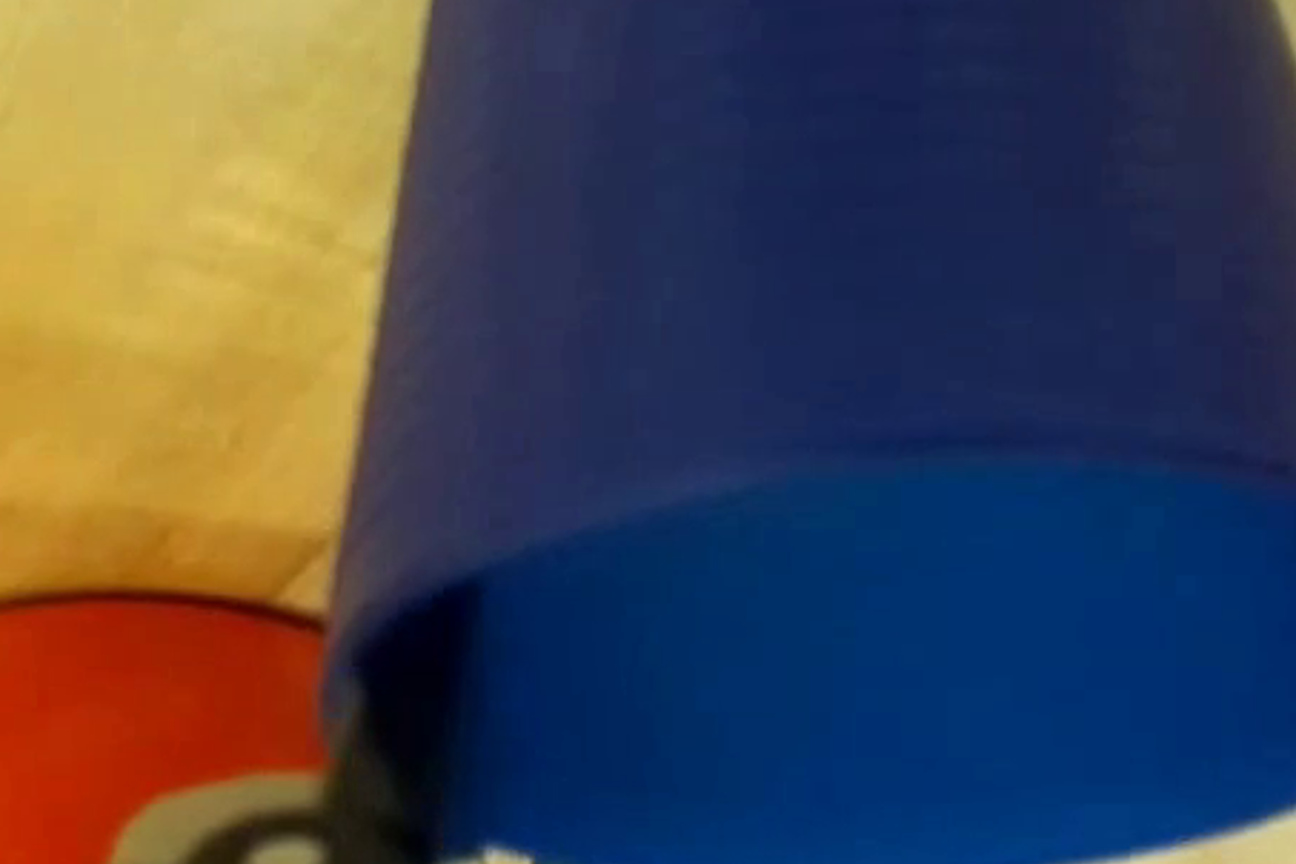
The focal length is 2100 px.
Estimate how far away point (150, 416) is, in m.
0.300
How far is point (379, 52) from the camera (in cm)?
23.2
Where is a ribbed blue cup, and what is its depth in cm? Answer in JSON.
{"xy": [779, 433], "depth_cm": 11.3}
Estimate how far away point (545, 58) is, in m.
0.141
